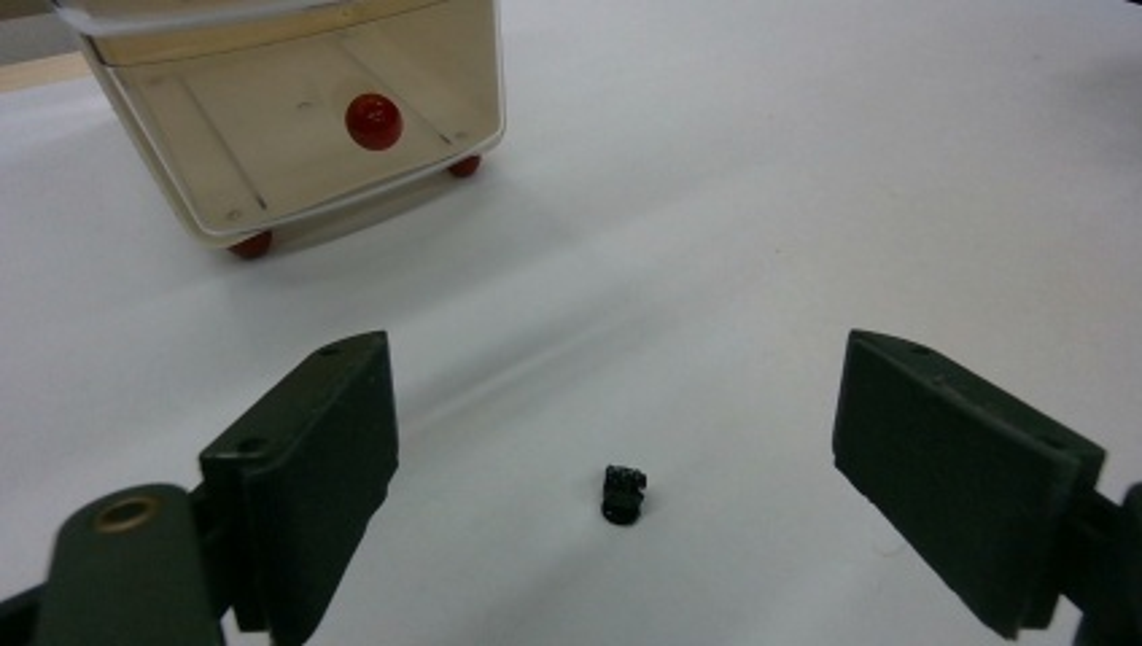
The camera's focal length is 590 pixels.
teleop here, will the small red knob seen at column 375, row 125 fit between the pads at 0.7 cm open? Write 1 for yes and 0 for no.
0
